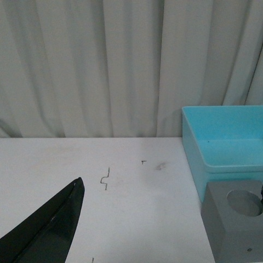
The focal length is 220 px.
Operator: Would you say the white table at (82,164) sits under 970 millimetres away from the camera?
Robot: yes
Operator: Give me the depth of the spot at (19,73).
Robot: Maybe 521 millimetres.
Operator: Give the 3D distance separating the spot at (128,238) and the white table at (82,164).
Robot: Approximately 227 millimetres.
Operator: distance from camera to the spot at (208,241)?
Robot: It's about 341 millimetres away.
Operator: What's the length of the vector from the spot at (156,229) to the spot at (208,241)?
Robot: Just about 87 millimetres.
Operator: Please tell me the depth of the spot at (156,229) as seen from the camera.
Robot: 367 millimetres.
